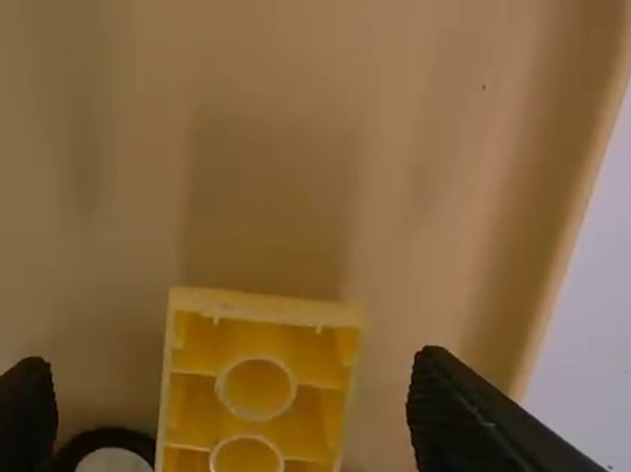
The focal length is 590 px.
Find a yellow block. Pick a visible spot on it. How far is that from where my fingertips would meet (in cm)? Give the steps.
Where the fingertips would meet: at (232, 385), depth ≈ 9.5 cm
Yellow block: at (250, 424), depth ≈ 10.1 cm
Ahead = object depth − fingertip depth = 10.1 − 9.5 = 0.6 cm
Right of the fingertips ≈ 0.3 cm
Down from the fingertips ≈ 0.9 cm
Straight-line distance = √(ahead² + right² + down²) = √(0.6² + 0.3² + 0.9²) = 1.1 cm
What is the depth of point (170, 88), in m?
0.106
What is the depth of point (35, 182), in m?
0.113
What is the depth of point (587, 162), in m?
0.107
